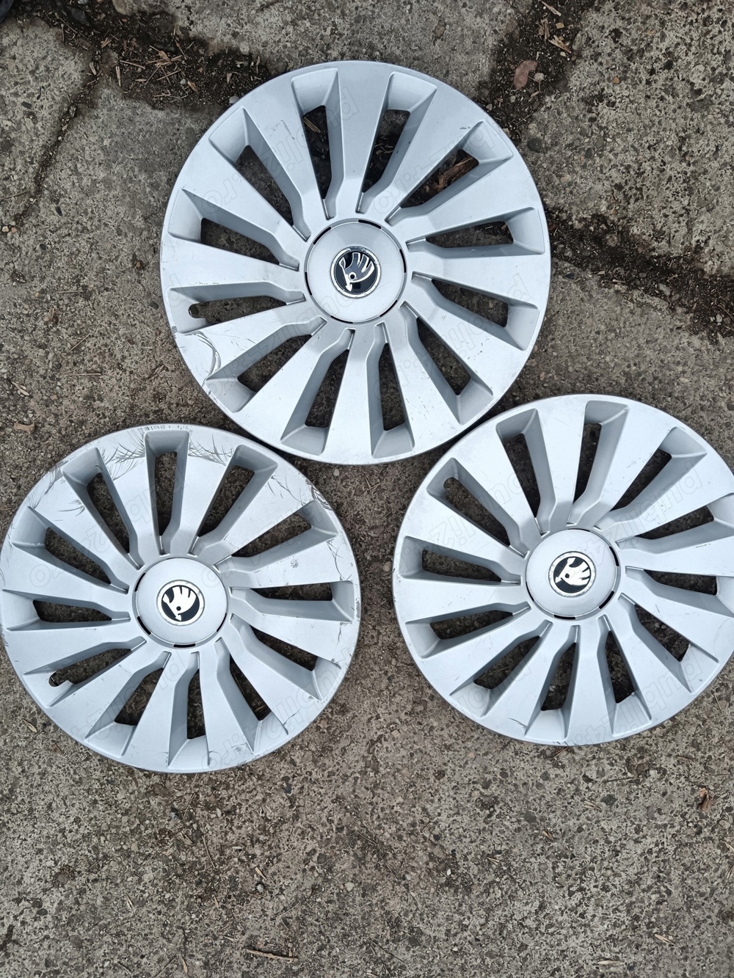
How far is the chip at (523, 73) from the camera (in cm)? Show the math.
Opposite edges: (534, 60), (516, 89)
Real span: about 3.7 cm
Apparent span = sqrt((534 - 516)^2 + (89 - 60)^2) = 34 px
Focal length: about 760 px
Depth = focal length * real span / apparent span = 760 * 3.7 / 34 = 82.7 cm
